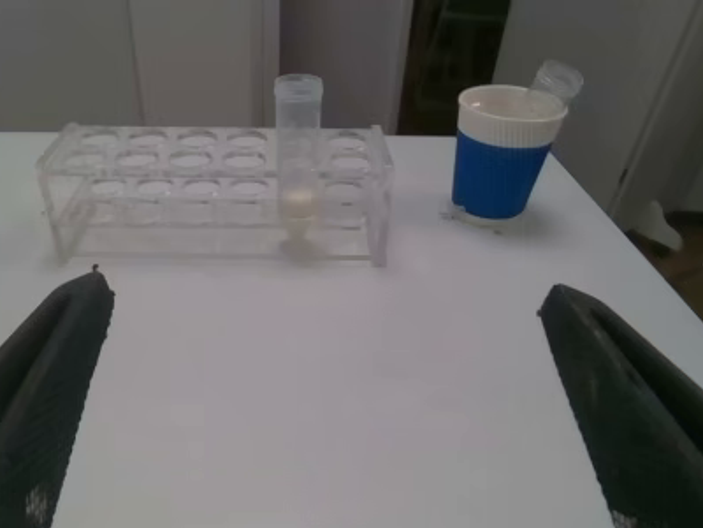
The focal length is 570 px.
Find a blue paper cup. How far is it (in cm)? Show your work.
Pixel: (512, 115)
Edge pixels: (504, 219), (514, 87)
Apparent size = sqrt((514 - 504)^2 + (219 - 87)^2) = 132 px
Actual size: about 10.2 cm
Distance = focal length * actual size / apparent size = 570 * 10.2 / 132 = 44.0 cm
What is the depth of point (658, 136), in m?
1.47
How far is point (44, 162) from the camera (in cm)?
38.3
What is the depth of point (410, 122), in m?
2.48
